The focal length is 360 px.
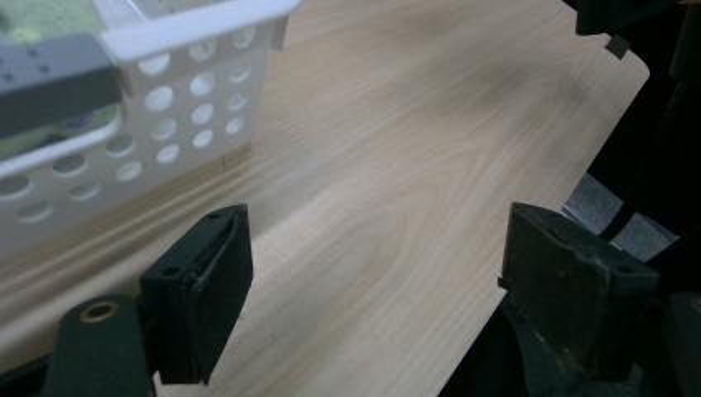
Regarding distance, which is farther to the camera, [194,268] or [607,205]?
[607,205]

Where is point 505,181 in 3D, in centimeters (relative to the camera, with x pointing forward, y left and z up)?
(22.4, -9.7, 1.1)

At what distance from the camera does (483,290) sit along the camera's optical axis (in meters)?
0.177

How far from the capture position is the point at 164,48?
0.085 metres

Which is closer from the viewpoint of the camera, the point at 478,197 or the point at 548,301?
the point at 548,301

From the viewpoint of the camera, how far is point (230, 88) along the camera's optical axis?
13.2 cm

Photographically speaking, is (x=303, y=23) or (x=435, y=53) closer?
(x=303, y=23)

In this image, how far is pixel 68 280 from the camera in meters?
0.124

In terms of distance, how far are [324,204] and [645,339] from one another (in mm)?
130

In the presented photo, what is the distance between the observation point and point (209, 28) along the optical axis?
0.093 metres

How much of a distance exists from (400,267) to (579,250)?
10.3 centimetres

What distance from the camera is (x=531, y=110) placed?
276 mm

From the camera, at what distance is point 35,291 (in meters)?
0.120

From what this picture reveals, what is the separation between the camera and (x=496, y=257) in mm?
190

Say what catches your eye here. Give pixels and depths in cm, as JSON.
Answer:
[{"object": "basket", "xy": [190, 100], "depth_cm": 12.2}]

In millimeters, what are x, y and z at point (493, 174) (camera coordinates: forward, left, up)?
(224, -89, 15)

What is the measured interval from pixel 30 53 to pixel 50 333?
0.091m

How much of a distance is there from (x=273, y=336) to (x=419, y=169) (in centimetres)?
12.0
